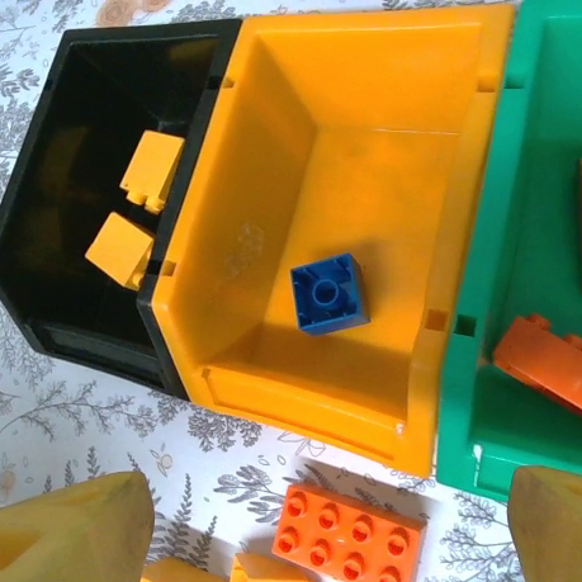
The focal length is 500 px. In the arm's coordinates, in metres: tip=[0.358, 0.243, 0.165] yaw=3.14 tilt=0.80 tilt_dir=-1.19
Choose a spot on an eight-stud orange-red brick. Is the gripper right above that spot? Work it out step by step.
Eight-stud orange-red brick: pixel (354, 545)
Spot straight below the gripper: (431, 470)
Error right in the image ~ -0.040 m
Error up in the image ~ -0.032 m
Image right, in the arm's axes = (cos(yaw), sin(yaw)) = (cos(3.14), sin(3.14)) = (-1.000, 0.002)
Image up, in the arm's axes = (-sin(yaw), cos(yaw)) = (-0.002, -1.000)
Move = error right * image right + error up * image up = -0.040 * (-1.000, 0.002) + (-0.032) * (-0.002, -1.000) = (0.040, 0.032) m
Target = tip + move = (0.358, 0.243) + (0.040, 0.032) = (0.398, 0.275) m
Length of the move = sqrt(0.040**2 + 0.032**2) = 0.051 m
Lined up (within 0.02 m)? 0.051 >= 0.02, so no
